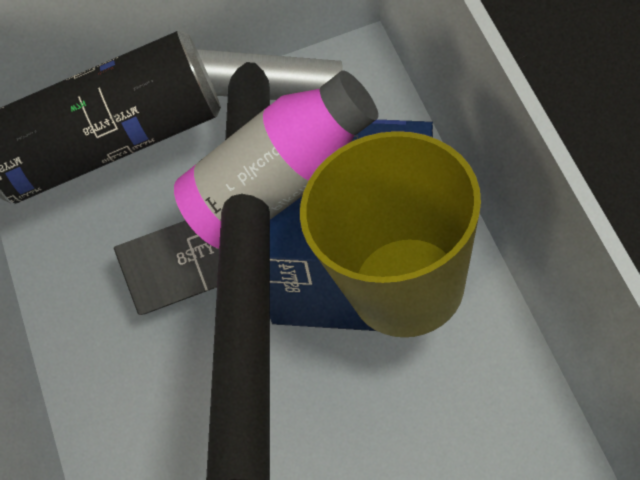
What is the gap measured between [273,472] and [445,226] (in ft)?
0.58

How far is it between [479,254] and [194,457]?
20.8cm

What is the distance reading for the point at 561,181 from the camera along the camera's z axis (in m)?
0.53

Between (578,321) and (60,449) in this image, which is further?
(60,449)

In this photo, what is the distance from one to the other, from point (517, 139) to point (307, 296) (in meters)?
0.15

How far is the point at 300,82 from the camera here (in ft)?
2.23

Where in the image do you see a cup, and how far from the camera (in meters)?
(395, 228), 0.586 meters

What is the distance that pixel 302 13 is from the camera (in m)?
0.75

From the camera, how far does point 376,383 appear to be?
658 mm

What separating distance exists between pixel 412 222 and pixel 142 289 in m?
0.17

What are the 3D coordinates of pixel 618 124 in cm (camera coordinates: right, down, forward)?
(19.1, -7.4, 72.9)

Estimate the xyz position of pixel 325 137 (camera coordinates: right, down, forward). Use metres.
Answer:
(0.003, -0.050, 0.560)

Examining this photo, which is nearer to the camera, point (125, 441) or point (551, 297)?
point (551, 297)

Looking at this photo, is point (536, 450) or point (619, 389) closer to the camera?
point (619, 389)

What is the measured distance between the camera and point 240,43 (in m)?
0.75

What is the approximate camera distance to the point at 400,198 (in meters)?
0.57

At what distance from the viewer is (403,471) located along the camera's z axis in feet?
2.07

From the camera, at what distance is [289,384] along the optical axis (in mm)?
663
